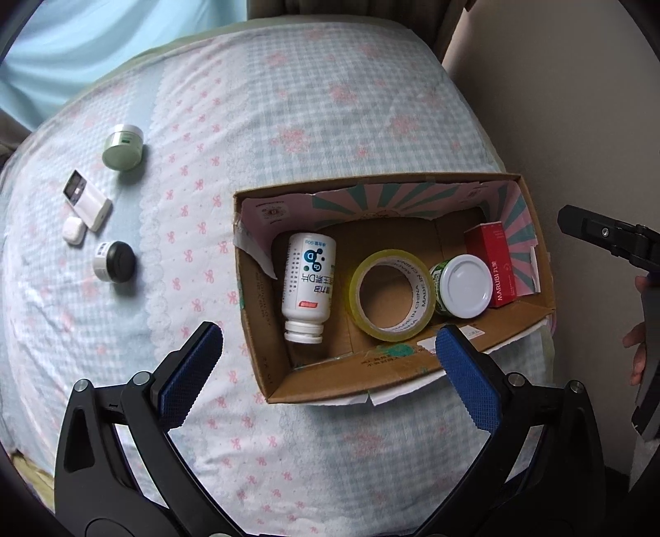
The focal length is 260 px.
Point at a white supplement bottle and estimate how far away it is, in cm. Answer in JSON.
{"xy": [310, 256], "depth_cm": 24.1}
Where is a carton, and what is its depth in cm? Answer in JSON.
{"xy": [420, 215], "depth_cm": 29.2}
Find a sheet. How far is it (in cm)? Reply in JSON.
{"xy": [260, 107], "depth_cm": 33.0}
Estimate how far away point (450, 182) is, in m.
0.226
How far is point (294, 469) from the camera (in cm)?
22.9
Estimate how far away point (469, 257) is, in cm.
24.8
